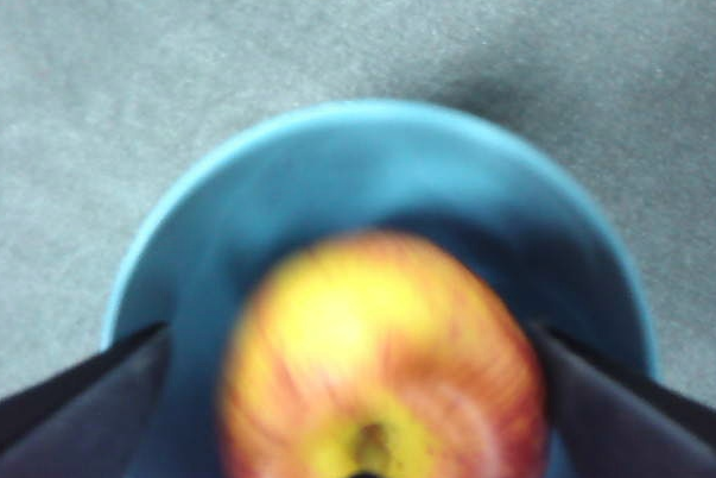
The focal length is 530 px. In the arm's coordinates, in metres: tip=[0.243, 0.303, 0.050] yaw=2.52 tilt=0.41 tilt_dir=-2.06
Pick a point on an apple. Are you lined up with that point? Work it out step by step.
Apple: pixel (375, 359)
Going straight down, the gripper lands at: (356, 336)
Error right in the image ≈ 0.005 m
Error up in the image ≈ 0.000 m
Image right, in the arm's axes = (cos(yaw), sin(yaw)) = (cos(2.52), sin(2.52)) = (-0.813, 0.582)
Image up, in the arm's axes = (-sin(yaw), cos(yaw)) = (-0.582, -0.813)
Move = error right × image right + error up × image up = 0.005 × (-0.813, 0.582) + 0.000 × (-0.582, -0.813) = (-0.004, 0.003) m
Goal = tip + move = (0.243, 0.303) + (-0.004, 0.003) = (0.239, 0.306) m
Distance to move = √((-0.004)² + 0.003²) = 0.005 m
Lined up (within 0.02 m)? 0.005 < 0.02, so yes
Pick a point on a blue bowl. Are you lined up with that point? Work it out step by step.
Blue bowl: pixel (317, 171)
Going straight down, the gripper lands at: (356, 336)
Error right in the image ≈ -0.012 m
Error up in the image ≈ 0.042 m
Image right, in the arm's axes = (cos(yaw), sin(yaw)) = (cos(2.52), sin(2.52)) = (-0.813, 0.582)
Image up, in the arm's axes = (-sin(yaw), cos(yaw)) = (-0.582, -0.813)
Move = error right × image right + error up × image up = -0.012 × (-0.813, 0.582) + 0.042 × (-0.582, -0.813) = (-0.015, -0.041) m
Goal = tip + move = (0.243, 0.303) + (-0.015, -0.041) = (0.228, 0.262) m
Distance to move = √((-0.015)² + (-0.041)²) = 0.044 m
Lined up (within 0.02 m)? 0.044 ≥ 0.02, so no
